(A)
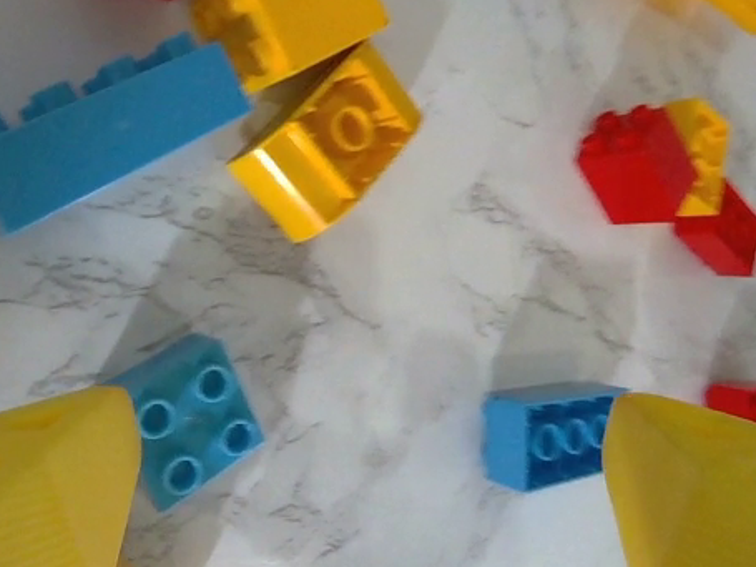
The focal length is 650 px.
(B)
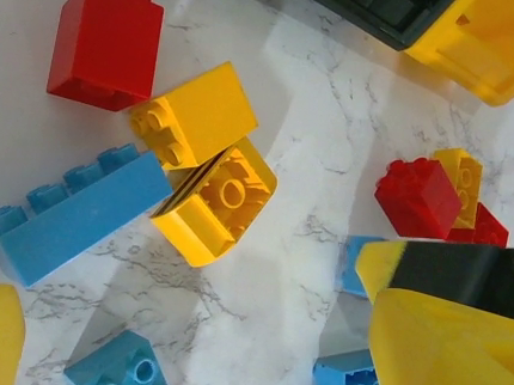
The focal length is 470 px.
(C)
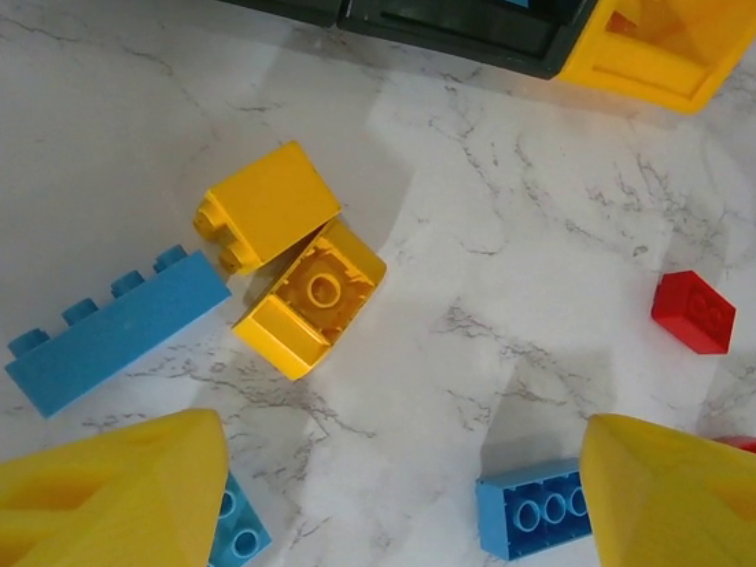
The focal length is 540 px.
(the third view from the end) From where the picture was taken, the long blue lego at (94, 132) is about 14.0 cm away.
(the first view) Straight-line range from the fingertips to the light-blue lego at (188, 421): 8.2 cm.
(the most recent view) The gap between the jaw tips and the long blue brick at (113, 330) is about 11.1 cm.
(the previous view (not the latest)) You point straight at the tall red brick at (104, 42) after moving 3.5 cm to the left and 2.8 cm up.
